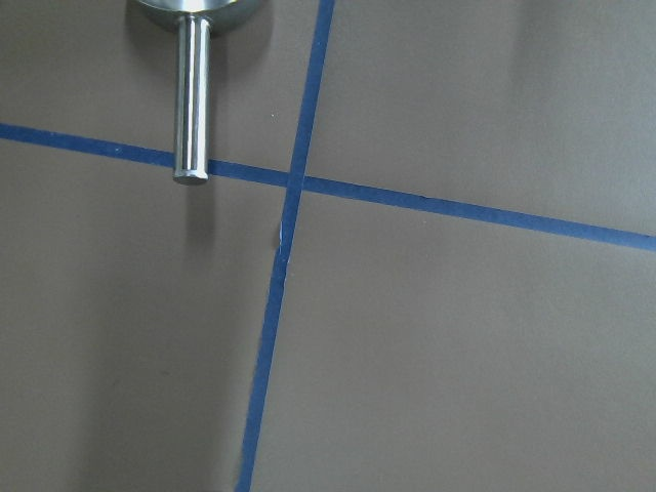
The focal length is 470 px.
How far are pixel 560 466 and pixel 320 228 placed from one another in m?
0.230

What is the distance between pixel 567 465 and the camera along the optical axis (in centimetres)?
32.1

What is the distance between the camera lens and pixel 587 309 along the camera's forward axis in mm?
325

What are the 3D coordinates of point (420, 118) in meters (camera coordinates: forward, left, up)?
(0.322, -0.062, 0.086)

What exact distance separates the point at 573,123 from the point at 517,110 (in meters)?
0.041

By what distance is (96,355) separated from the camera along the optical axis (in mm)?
306

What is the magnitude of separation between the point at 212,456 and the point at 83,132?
0.228m

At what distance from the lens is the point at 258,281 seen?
1.027 feet

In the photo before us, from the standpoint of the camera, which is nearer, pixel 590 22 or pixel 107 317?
pixel 107 317

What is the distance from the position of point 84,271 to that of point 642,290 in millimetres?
376

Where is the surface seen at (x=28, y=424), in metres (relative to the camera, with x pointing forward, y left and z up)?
(0.303, 0.193, -0.116)

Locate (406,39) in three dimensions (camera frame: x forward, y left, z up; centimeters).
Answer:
(32.2, -5.2, 13.9)

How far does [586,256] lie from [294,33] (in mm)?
250

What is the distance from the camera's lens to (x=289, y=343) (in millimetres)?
313

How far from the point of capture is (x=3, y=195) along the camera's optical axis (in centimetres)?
30.6

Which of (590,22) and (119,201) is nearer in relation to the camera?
(119,201)

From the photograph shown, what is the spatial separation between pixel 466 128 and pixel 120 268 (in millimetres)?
249

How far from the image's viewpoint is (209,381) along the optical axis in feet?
1.016

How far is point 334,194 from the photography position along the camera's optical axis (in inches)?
12.49

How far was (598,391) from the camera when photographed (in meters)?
0.324
